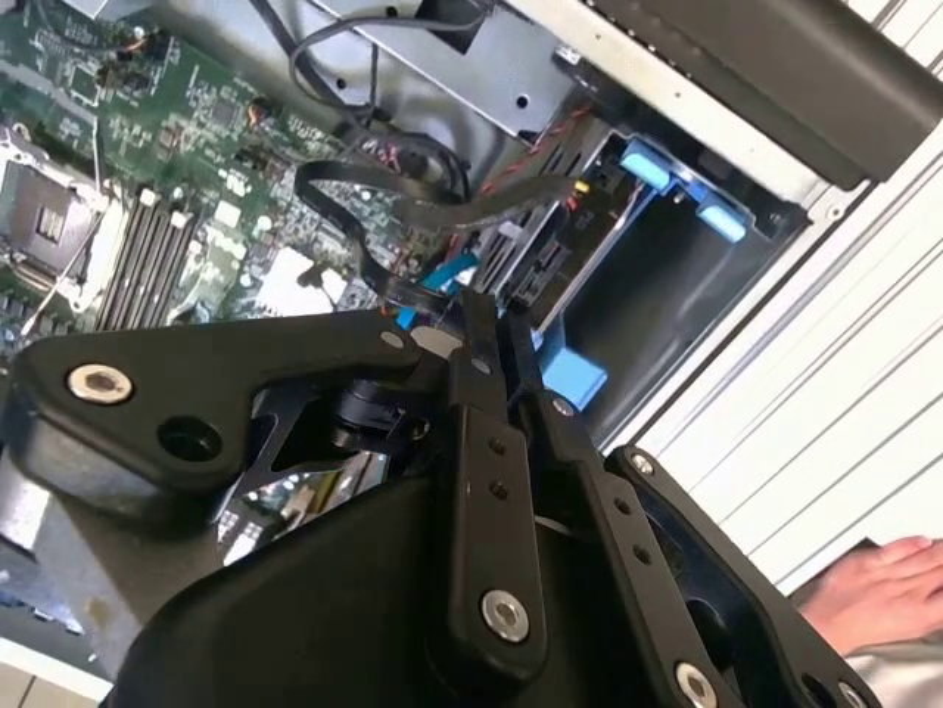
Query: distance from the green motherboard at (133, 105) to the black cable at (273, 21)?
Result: approximately 9.8 centimetres
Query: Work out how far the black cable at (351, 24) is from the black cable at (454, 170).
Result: approximately 11.3 centimetres
